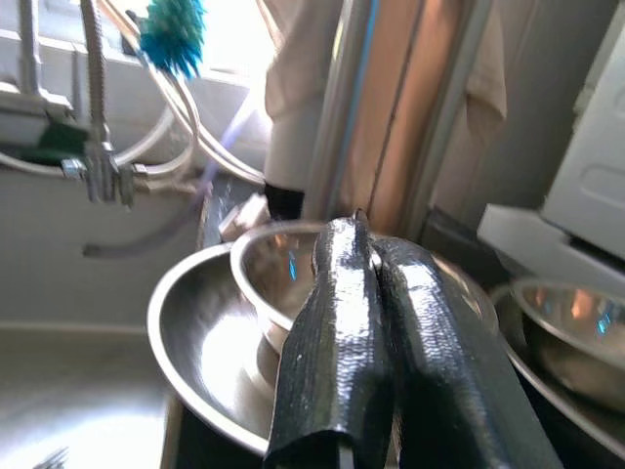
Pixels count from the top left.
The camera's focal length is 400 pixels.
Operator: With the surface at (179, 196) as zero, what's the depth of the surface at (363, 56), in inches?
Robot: Close to -7.4 inches.
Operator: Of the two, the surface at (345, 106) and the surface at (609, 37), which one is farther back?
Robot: The surface at (609, 37) is more distant.
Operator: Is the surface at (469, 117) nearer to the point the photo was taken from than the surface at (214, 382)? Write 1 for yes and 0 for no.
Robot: 0
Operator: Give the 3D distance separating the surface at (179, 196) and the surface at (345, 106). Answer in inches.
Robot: Somewhere around 10.5 inches.
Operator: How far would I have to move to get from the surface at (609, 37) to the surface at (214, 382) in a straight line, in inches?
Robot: That's roughly 22.1 inches.
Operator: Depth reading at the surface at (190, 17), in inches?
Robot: Depth: 14.1 inches.
